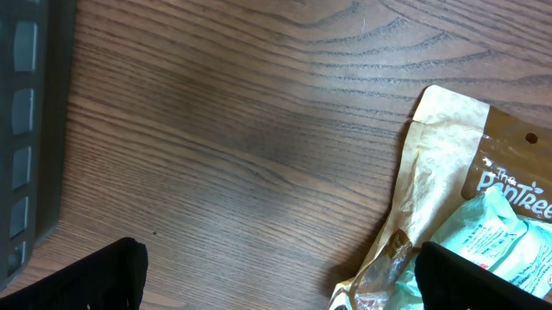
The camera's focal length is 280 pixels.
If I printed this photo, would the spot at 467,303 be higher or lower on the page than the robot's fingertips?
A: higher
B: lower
B
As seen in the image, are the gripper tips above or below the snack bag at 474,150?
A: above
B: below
B
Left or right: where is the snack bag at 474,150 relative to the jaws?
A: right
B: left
A
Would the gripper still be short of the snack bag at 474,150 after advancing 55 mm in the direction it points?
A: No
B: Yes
B
